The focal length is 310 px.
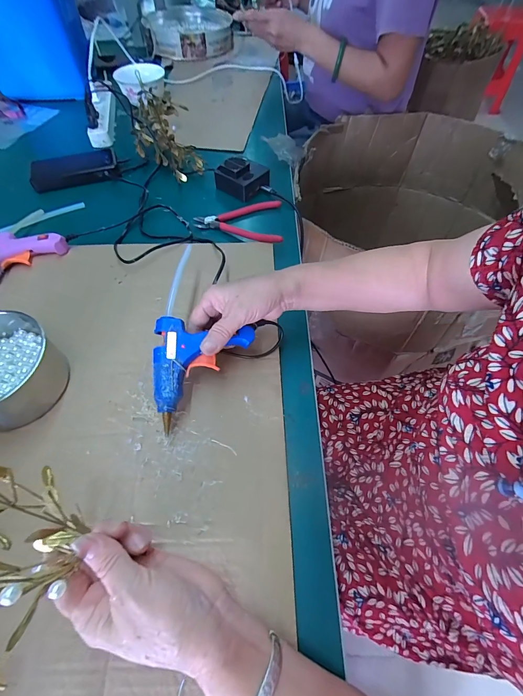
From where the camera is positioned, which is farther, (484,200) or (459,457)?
(484,200)

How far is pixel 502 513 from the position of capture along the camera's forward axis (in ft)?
0.718

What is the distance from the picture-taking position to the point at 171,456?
0.327 meters

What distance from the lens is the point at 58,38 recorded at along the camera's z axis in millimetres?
769

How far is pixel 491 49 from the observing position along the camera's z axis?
142.0 centimetres

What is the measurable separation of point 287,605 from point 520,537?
0.186m

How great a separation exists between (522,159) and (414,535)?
0.948 metres

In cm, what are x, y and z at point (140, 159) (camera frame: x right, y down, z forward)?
(-24.7, -38.3, 63.6)

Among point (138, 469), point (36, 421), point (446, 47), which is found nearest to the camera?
point (138, 469)

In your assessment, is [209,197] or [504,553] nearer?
[504,553]

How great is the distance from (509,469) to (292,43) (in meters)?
1.102

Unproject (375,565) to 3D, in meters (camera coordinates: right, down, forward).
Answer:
(0.142, 0.270, 0.389)

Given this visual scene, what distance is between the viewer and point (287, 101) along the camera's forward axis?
965 mm

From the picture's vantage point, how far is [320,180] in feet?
3.080

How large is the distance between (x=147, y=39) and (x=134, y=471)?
1451mm

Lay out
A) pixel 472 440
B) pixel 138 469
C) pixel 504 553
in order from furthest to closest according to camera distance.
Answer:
pixel 138 469 > pixel 472 440 > pixel 504 553

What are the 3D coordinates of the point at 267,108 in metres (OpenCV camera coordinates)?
(0.015, -0.665, 0.868)

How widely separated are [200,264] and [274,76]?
83.8cm

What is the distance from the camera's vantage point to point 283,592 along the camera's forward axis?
271mm

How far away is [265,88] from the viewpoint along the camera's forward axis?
90.9cm

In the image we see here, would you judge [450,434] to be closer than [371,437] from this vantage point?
Yes

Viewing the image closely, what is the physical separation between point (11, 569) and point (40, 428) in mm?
177

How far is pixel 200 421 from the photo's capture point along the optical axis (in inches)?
13.74
